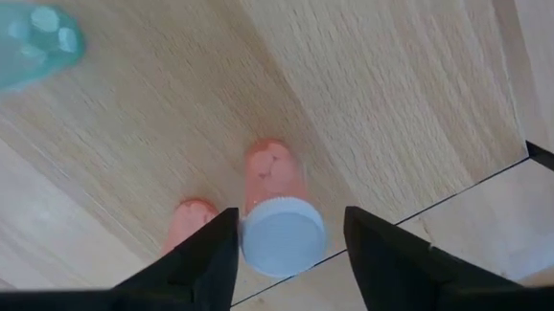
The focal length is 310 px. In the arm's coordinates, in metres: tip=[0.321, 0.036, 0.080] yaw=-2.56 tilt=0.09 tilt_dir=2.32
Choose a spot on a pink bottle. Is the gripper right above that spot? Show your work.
Pink bottle: pixel (277, 211)
Where the gripper would land: (296, 219)
Gap right in the image ≈ -0.008 m
Gap up in the image ≈ 0.012 m
Image right, in the arm's axes = (cos(yaw), sin(yaw)) = (cos(-2.56), sin(-2.56)) = (-0.836, -0.549)
Image up, in the arm's axes = (-sin(yaw), cos(yaw)) = (0.549, -0.836)
Move = gap right × image right + gap up × image up = -0.008 × (-0.836, -0.549) + 0.012 × (0.549, -0.836) = (0.013, -0.006) m
Goal = tip + move = (0.321, 0.036) + (0.013, -0.006) = (0.334, 0.030) m
Length of the move = √(0.013² + (-0.006)²) = 0.014 m
Lined up (within 0.02 m)? 0.014 < 0.02, so yes
